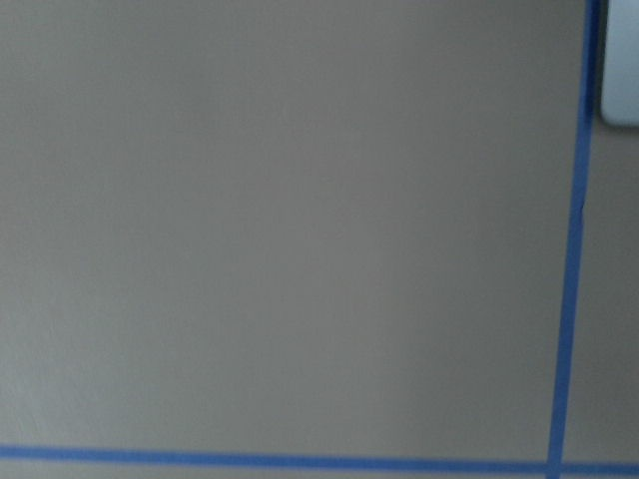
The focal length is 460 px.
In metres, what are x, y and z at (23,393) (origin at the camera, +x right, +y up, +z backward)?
(-0.202, -0.104, -0.315)

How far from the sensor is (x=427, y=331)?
315 mm

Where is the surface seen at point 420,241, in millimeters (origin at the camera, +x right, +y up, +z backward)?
(68, 0, -311)

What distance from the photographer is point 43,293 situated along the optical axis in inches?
12.26

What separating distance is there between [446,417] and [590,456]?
10.5 centimetres

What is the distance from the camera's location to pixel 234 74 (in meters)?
0.30

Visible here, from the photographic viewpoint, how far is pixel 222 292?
0.31 m

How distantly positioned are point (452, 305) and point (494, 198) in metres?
0.08

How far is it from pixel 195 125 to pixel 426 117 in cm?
15.3

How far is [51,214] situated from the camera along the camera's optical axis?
309 mm

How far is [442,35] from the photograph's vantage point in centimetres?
30.3

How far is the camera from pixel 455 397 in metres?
0.32

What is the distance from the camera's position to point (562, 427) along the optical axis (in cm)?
32.0

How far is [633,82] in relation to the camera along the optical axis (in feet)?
0.99

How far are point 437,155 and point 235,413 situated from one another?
0.730 ft

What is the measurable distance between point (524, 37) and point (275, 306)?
243 millimetres

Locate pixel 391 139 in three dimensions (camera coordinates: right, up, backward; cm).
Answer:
(4.8, 6.8, -30.7)

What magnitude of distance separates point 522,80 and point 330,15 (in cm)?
13.3
